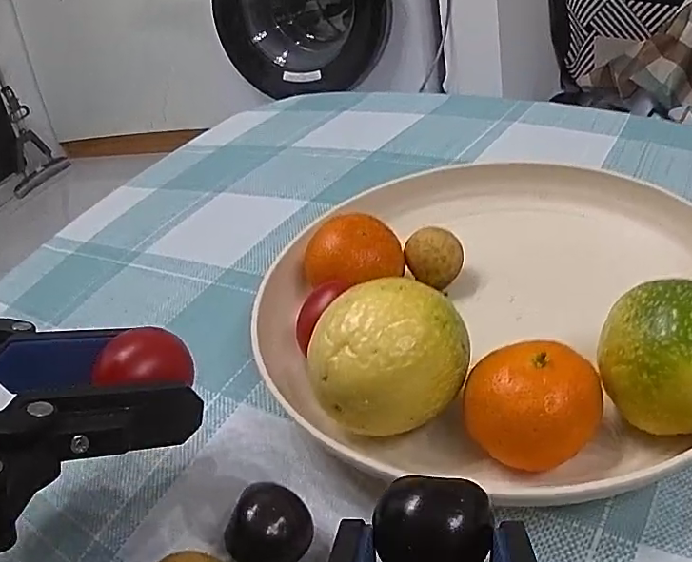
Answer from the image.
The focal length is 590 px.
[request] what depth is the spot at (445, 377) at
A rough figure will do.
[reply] About 0.16 metres.
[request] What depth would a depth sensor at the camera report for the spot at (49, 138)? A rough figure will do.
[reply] About 2.25 metres.
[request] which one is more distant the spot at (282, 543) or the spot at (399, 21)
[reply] The spot at (399, 21).
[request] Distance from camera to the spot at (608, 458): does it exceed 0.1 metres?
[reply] Yes.
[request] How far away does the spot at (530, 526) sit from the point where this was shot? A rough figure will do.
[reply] About 0.15 metres.
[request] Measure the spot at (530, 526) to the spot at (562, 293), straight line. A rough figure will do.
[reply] About 0.11 metres.
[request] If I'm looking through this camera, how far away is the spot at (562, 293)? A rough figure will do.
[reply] About 0.23 metres.
